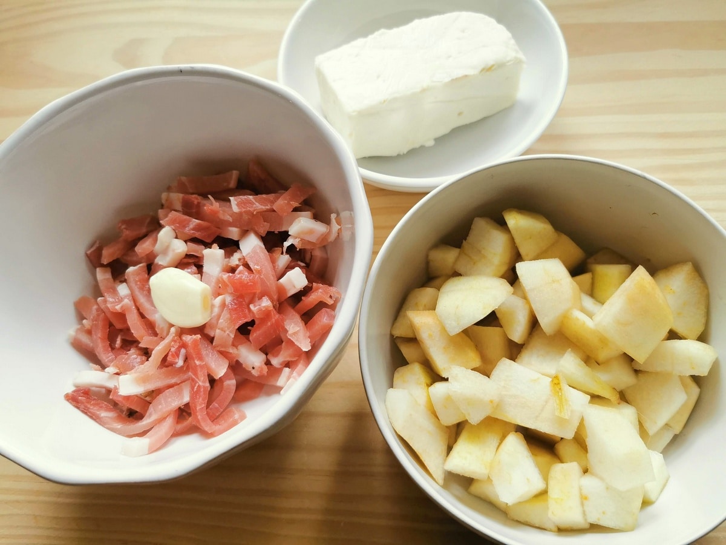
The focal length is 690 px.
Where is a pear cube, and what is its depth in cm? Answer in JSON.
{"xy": [636, 315], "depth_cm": 25.6}
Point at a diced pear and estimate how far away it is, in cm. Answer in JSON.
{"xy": [533, 400], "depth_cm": 25.7}
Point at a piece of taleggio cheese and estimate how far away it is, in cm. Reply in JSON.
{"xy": [418, 81], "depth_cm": 34.6}
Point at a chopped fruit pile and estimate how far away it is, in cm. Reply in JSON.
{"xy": [548, 371], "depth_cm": 26.8}
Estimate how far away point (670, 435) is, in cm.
27.2
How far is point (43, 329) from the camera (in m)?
0.278
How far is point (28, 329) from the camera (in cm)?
27.3
